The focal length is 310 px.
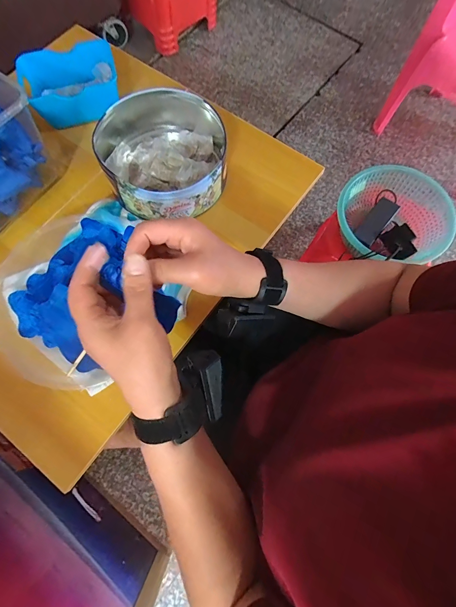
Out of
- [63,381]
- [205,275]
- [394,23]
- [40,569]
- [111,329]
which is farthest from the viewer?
[394,23]

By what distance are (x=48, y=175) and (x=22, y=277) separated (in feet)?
0.59

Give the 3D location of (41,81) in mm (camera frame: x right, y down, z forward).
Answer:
(-317, -377, 525)

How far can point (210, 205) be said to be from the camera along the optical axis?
481mm

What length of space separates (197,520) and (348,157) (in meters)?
1.16

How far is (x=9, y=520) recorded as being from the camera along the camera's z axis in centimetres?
50.0

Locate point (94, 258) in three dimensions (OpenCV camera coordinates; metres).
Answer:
(-0.120, -0.041, 0.279)

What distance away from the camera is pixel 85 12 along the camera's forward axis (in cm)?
103.0

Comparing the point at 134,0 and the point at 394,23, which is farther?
the point at 394,23

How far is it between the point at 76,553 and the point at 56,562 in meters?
0.05

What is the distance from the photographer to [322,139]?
109.6 cm

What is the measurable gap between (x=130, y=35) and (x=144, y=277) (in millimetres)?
1405

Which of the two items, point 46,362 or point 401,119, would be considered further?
point 401,119

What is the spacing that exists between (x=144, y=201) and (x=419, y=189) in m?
0.60

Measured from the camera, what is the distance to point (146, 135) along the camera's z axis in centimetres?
52.0

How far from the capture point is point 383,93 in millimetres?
1112

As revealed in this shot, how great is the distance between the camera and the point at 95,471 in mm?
802

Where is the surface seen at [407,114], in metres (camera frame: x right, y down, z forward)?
(0.647, -0.684, 1.117)

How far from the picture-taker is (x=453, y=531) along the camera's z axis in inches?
6.36

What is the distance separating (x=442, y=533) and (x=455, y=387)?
0.286 feet

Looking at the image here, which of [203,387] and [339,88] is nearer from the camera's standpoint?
[203,387]

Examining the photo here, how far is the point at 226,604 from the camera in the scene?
0.827 feet

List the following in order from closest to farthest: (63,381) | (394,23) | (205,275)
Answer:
(205,275) < (63,381) < (394,23)
